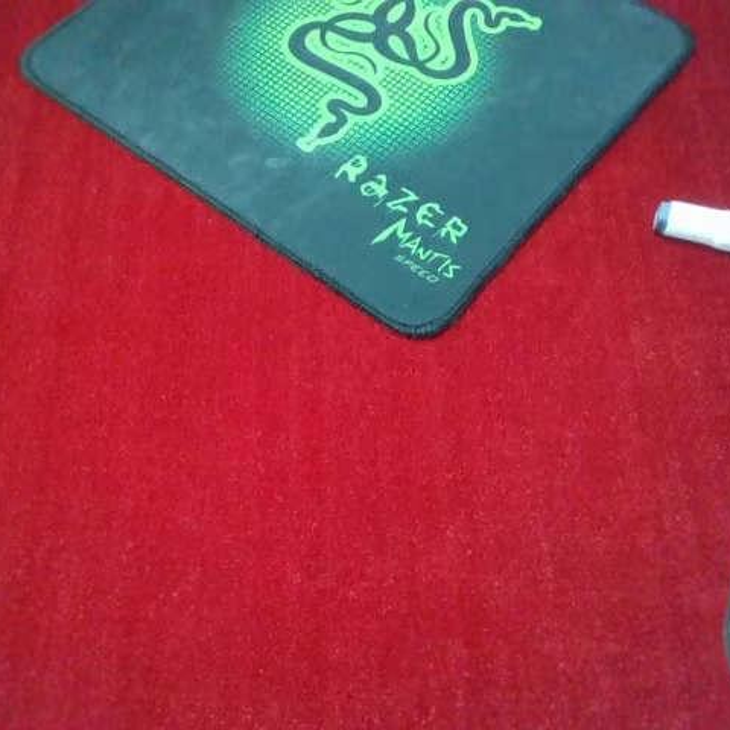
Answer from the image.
**Question:** How far away is the green snake logo seen at (347, 49) from the hand's fingertips?
**Answer:** ~41.9 cm

